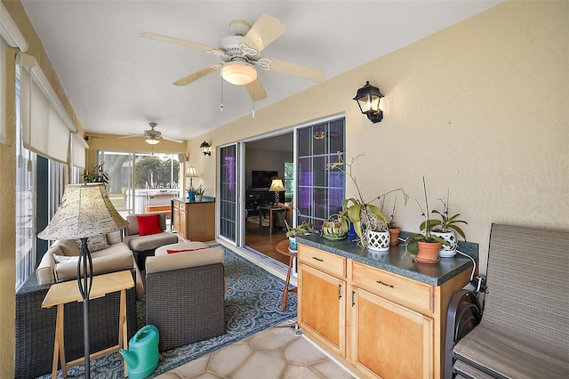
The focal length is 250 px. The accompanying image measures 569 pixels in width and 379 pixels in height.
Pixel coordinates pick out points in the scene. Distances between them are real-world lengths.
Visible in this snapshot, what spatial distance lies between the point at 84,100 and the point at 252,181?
15.4 feet

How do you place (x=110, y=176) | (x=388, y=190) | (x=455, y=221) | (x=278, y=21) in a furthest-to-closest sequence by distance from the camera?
1. (x=110, y=176)
2. (x=388, y=190)
3. (x=455, y=221)
4. (x=278, y=21)

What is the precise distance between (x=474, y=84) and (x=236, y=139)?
12.6 feet

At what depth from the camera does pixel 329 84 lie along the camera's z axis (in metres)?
2.90

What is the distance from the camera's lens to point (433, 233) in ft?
6.05

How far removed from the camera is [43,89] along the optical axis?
2299mm

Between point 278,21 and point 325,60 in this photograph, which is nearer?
point 278,21

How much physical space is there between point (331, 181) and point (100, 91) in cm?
334

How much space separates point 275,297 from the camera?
313 centimetres

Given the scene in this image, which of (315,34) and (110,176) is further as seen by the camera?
(110,176)

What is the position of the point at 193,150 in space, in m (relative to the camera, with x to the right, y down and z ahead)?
(-2.58, -1.10, 7.15)

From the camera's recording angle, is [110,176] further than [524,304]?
Yes

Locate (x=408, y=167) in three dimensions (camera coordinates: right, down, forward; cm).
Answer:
(109, -19, 221)

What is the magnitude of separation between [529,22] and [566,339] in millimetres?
1843

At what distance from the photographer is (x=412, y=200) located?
2.17 metres

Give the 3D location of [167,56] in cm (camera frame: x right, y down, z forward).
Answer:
(-113, -129, 244)

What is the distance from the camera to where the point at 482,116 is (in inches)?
70.2

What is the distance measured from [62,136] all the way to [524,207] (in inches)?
192

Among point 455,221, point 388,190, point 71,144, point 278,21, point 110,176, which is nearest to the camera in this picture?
point 278,21

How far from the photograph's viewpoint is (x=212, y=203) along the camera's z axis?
5891mm

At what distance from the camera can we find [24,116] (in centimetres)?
190

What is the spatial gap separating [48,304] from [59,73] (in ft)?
8.58

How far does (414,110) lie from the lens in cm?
215
